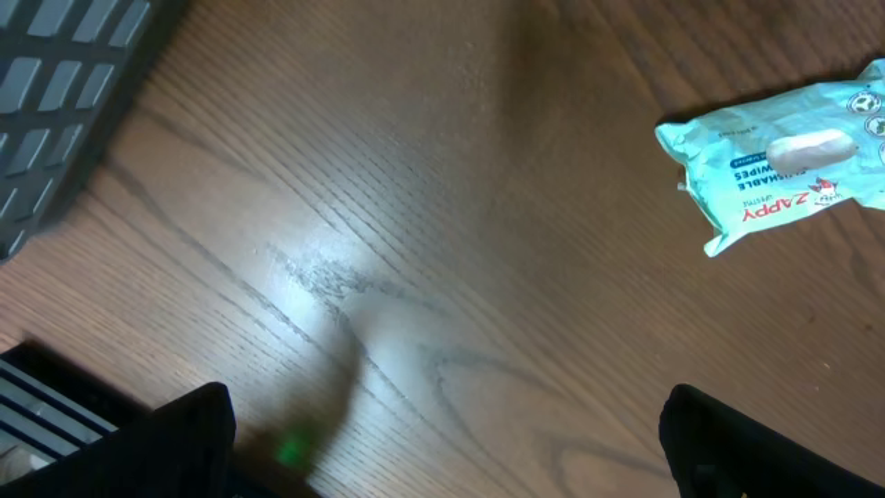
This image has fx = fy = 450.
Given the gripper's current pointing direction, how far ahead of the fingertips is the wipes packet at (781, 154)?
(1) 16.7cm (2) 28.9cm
(1)
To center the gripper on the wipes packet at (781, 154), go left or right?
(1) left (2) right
(2)
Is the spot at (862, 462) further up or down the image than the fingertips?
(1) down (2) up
(1)
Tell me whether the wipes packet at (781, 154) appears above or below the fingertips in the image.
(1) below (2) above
(2)
